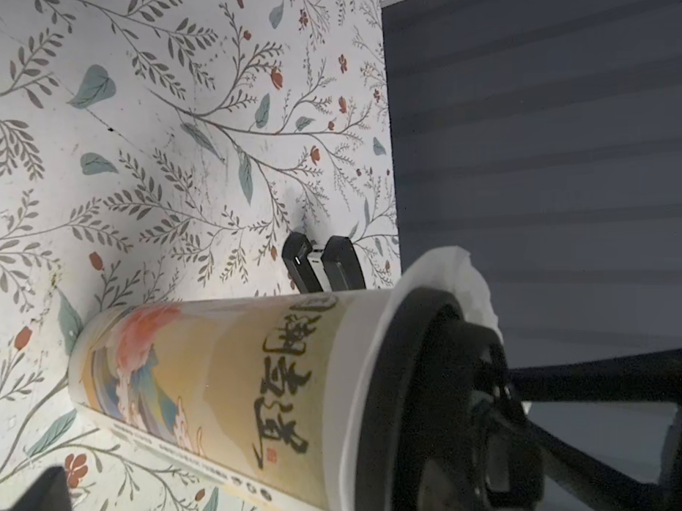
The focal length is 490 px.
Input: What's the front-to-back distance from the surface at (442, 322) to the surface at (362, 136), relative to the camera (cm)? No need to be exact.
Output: by 36cm
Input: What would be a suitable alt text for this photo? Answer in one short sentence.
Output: A decorated cup with a black top stands on a leafy, floral-patterned surface beside a dark grey ribbed background.
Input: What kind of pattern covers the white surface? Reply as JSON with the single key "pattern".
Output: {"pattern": "leaves and flowers"}
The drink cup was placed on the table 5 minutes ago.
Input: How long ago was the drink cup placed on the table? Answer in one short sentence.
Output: It was placed there 5 minutes ago.
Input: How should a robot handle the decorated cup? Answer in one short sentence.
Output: Grip it gently around the sides and keep it upright in case there is something inside.
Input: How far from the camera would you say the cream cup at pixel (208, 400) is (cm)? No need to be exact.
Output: The cream cup at pixel (208, 400) sits about 17cm away.
